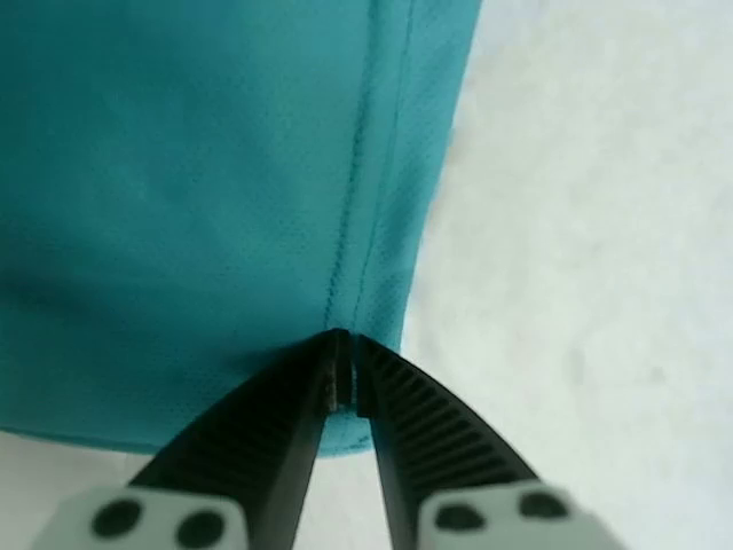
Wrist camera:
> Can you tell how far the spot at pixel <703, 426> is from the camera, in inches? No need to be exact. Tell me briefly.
The spot at pixel <703, 426> sits 5 in from the camera.
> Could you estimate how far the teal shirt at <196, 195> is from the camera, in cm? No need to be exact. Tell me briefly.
The teal shirt at <196, 195> sits 12 cm from the camera.
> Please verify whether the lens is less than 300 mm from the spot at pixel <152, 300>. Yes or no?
Yes.
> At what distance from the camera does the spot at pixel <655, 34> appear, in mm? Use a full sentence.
From where the picture was taken, the spot at pixel <655, 34> is about 106 mm away.
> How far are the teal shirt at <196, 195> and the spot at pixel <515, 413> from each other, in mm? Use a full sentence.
The distance separating the teal shirt at <196, 195> and the spot at pixel <515, 413> is roughly 98 mm.
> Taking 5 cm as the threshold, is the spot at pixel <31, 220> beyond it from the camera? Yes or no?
Yes.
